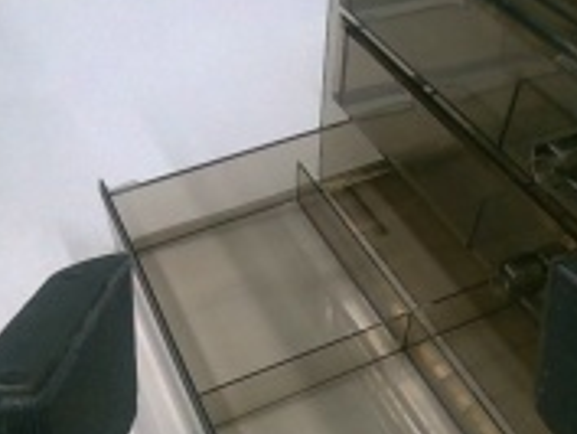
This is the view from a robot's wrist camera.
Prompt: Please report the distance between the lens and the surface at x=203, y=344.
Response: roughly 214 millimeters

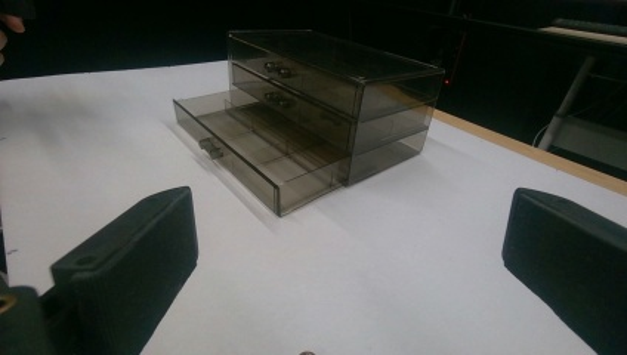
Prompt: Please report the distance between the lens and the surface at x=419, y=224.
Response: roughly 285 millimeters

